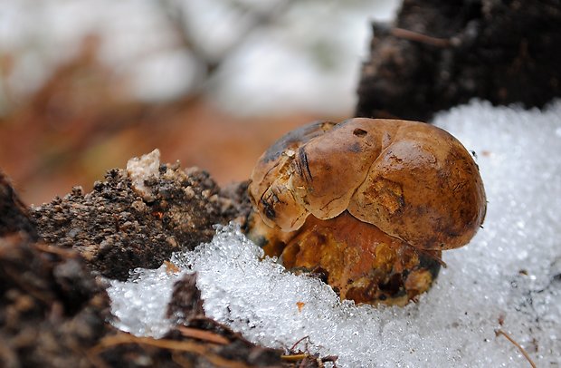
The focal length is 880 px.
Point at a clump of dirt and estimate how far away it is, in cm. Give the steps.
Pixel: (137, 218)
Edges: (39, 233), (247, 204)
Size in pixels = √((247 - 39)² + (233 - 204)²) = 210 px
Actual size ≈ 6.6 cm
Depth = focal length × actual size / size in pixels = 880 × 6.6 / 210 = 27.7 cm
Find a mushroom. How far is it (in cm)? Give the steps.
Pixel: (366, 205)
Edges: (251, 199), (484, 207)
Size in pixels = √((484 - 251)² + (207 - 199)²) = 233 px
Actual size ≈ 6.9 cm
Depth = focal length × actual size / size in pixels = 880 × 6.9 / 233 = 26.1 cm
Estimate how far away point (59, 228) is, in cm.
26.5
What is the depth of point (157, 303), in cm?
24.3
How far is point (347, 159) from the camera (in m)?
0.252
